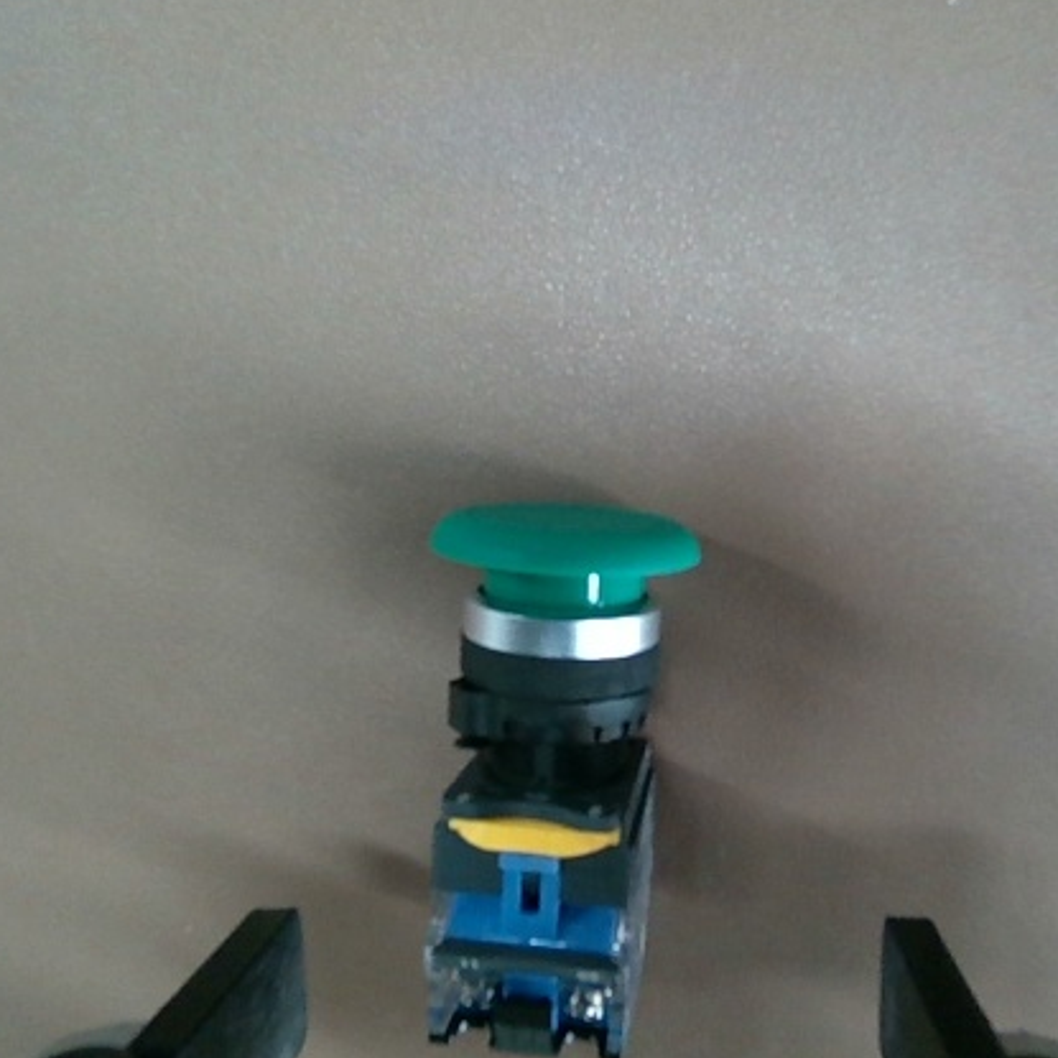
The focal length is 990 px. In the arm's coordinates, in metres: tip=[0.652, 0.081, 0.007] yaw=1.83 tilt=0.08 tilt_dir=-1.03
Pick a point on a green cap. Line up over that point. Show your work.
Green cap: pixel (554, 559)
Spot straight below the gripper: (601, 941)
Gap right in the picture: about -0.002 m
Gap up in the picture: about 0.067 m
Picture right, in the arm's axes = (cos(yaw), sin(yaw)) = (cos(1.83), sin(1.83)) = (-0.256, 0.967)
Picture up, in the arm's axes = (-sin(yaw), cos(yaw)) = (-0.967, -0.256)
Move = gap right * picture right + gap up * picture up = -0.002 * (-0.256, 0.967) + 0.067 * (-0.967, -0.256) = (-0.064, -0.019) m
Target = tip + move = (0.652, 0.081) + (-0.064, -0.019) = (0.588, 0.062) m
Distance to move = sqrt((-0.064)^2 + (-0.019)^2) = 0.067 m
Lined up before moving (within 0.02 m)? 0.067 >= 0.02, so no
